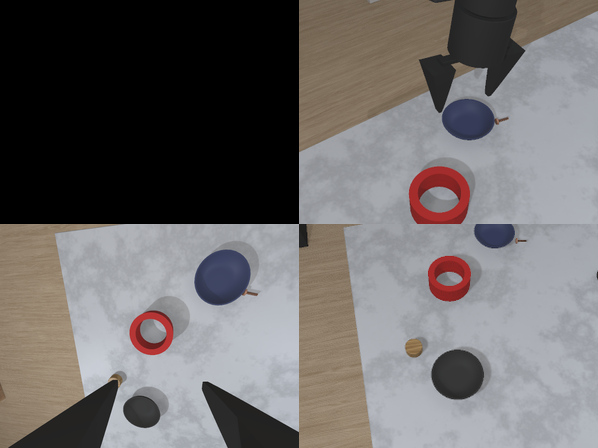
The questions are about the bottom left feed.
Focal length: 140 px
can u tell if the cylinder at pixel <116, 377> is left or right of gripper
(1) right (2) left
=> 2
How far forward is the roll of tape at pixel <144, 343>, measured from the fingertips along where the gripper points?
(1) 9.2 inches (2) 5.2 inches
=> 1
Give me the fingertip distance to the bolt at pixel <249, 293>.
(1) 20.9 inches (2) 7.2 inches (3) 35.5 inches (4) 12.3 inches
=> 4
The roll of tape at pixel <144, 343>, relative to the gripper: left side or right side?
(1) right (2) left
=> 2
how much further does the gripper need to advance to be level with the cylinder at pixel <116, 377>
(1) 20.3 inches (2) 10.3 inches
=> 2
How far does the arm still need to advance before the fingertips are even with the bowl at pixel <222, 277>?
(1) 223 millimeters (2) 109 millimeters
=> 1
